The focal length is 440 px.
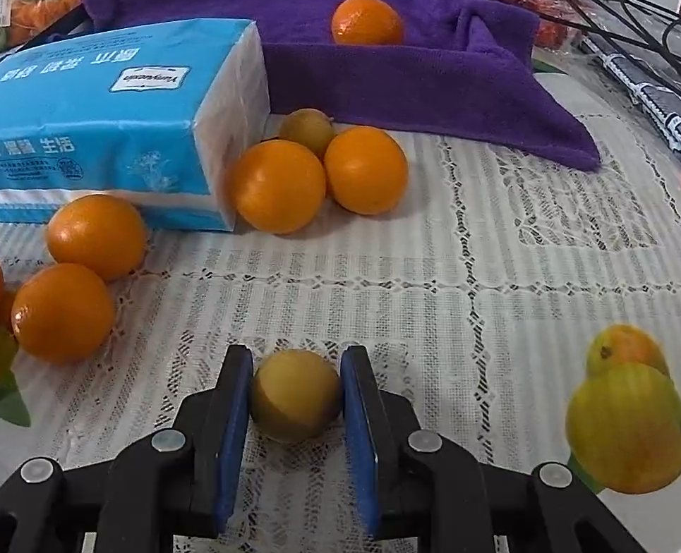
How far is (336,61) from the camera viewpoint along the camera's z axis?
7.39 inches

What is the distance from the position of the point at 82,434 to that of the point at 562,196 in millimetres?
210

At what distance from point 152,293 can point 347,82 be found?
5.15 inches

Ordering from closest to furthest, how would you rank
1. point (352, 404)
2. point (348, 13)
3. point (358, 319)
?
point (352, 404) < point (358, 319) < point (348, 13)

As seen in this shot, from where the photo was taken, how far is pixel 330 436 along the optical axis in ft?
0.38

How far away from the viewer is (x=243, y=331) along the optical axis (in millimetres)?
140

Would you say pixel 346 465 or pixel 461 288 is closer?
pixel 346 465

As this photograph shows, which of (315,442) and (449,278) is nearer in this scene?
(315,442)

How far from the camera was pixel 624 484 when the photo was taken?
0.10 meters

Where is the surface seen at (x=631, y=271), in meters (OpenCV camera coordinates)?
(0.122, 0.000, 0.153)

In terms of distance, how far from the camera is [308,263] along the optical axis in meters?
0.16

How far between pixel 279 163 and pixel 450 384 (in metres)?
0.09

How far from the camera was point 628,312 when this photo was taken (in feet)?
0.47

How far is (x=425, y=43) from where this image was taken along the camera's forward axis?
0.26m

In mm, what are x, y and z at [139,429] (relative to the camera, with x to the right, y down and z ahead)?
(-59, 47, 115)

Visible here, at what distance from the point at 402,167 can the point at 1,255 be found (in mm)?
182

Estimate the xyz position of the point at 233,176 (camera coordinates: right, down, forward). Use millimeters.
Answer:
(-38, -35, 149)

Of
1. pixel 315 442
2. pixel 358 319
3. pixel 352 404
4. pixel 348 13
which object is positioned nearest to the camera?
pixel 352 404

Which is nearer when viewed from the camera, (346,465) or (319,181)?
(346,465)

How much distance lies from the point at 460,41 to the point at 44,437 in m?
0.28

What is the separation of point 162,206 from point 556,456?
15.8cm

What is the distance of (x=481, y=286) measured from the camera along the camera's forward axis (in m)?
0.15

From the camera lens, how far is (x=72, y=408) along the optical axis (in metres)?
0.12
